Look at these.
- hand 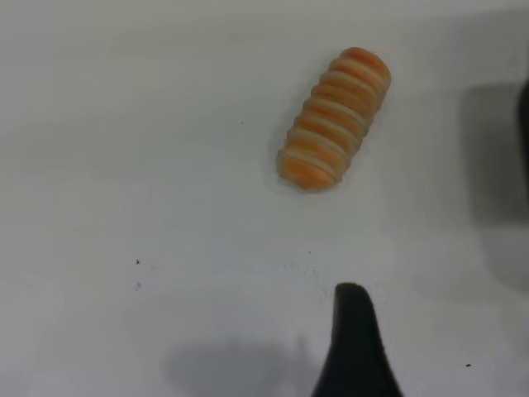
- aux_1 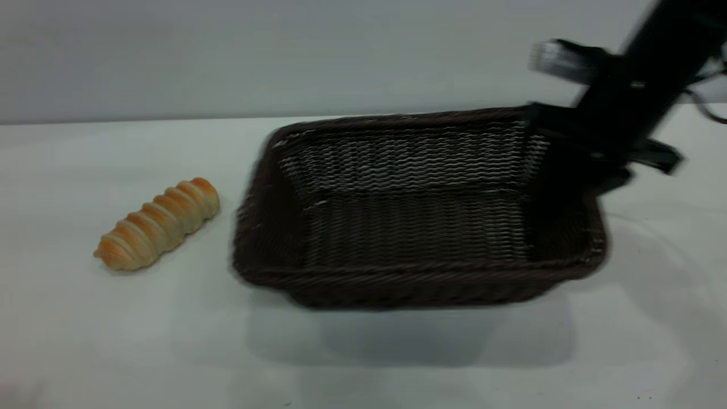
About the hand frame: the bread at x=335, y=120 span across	6 centimeters
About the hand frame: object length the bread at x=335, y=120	15 centimeters
